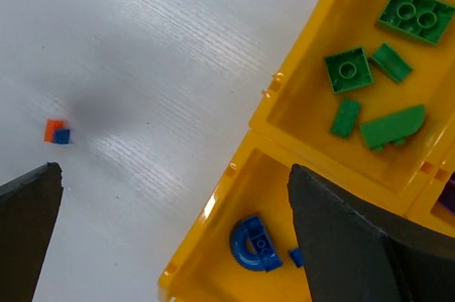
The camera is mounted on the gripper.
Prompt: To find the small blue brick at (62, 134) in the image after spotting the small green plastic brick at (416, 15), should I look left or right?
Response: Left.

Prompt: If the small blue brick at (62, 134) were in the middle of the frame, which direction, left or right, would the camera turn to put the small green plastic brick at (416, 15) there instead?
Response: Right.

